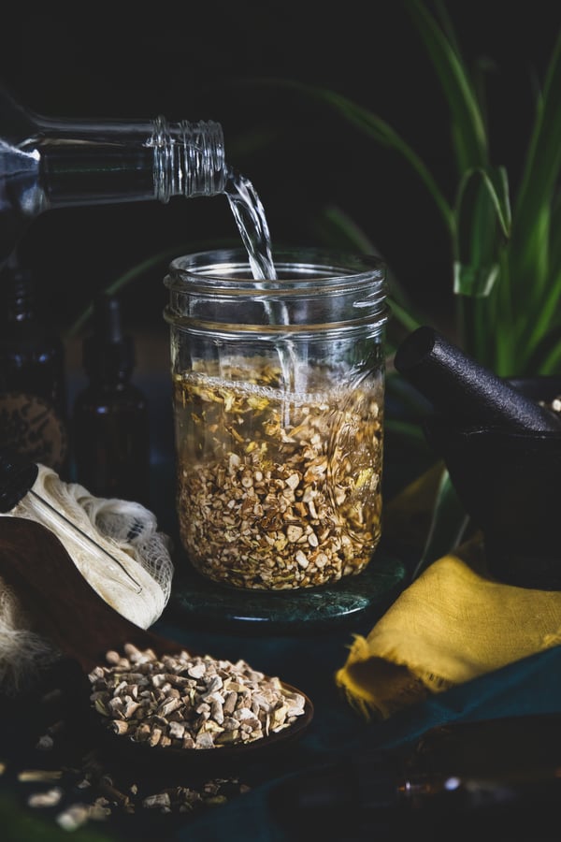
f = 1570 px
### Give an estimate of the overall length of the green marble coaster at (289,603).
about 9.5 centimeters

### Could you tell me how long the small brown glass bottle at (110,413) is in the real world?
about 9.7 centimeters

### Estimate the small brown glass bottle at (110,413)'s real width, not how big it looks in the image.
about 3.5 centimeters

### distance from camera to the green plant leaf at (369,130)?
about 81.4 centimeters

